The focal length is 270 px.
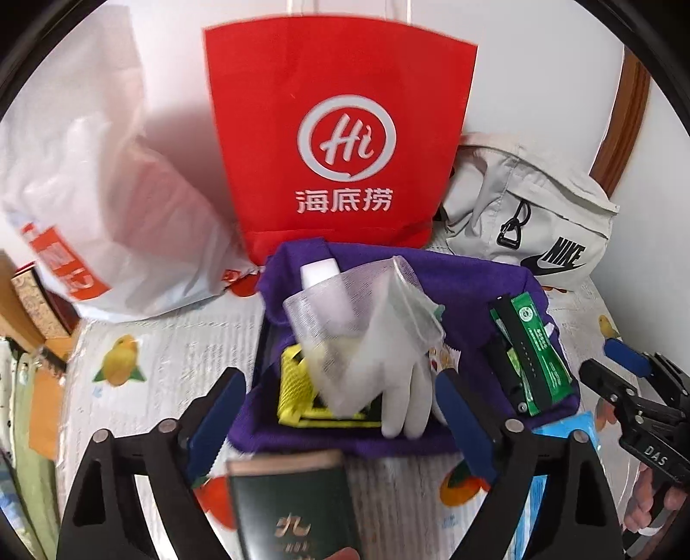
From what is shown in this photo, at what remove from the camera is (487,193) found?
0.26m

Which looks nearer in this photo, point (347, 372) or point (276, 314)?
point (347, 372)

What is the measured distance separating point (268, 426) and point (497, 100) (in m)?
0.49

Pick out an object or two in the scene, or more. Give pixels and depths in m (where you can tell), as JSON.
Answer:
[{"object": "clear mesh pouch", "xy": [349, 318]}, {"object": "dark green box", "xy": [293, 508], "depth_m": 0.122}, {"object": "white plastic bag", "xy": [107, 206]}, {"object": "white glove", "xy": [406, 400], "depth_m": 0.185}, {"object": "green packet", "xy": [538, 348], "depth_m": 0.218}, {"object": "purple cloth", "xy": [465, 275], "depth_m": 0.305}]

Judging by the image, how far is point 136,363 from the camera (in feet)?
0.73

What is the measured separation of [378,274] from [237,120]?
17.4 centimetres

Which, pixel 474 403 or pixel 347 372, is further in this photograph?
pixel 347 372

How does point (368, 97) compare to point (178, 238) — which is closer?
point (368, 97)

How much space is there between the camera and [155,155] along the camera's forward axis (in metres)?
0.17

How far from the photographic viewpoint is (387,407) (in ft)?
0.61

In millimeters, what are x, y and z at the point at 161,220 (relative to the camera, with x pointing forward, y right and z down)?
(182, -154, -68)

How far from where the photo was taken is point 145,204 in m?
0.16

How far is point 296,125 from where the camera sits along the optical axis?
0.598ft

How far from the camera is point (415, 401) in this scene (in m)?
0.19

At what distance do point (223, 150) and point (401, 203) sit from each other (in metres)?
0.19

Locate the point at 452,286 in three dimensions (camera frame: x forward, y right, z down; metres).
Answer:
(0.306, 0.137, -0.016)

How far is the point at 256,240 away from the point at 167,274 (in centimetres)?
10.9

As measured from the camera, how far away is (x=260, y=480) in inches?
5.15
